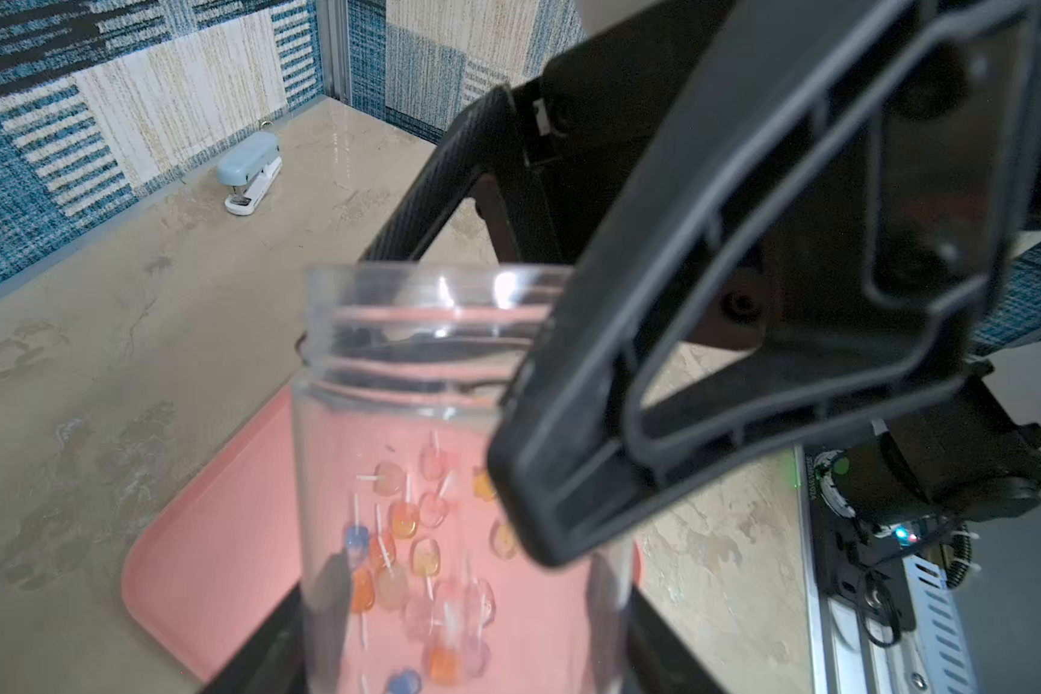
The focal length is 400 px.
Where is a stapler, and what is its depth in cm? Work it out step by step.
Position in the image: (251, 164)
Edge pixels: (224, 204), (271, 133)
Size in the image = sqrt((271 - 224)^2 + (204 - 133)^2) = 85 px
True size ≈ 9.5 cm
Depth = focal length * true size / size in the image = 400 * 9.5 / 85 = 44.7 cm
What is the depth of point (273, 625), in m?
0.072
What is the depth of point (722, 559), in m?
0.319
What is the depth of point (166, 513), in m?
0.267
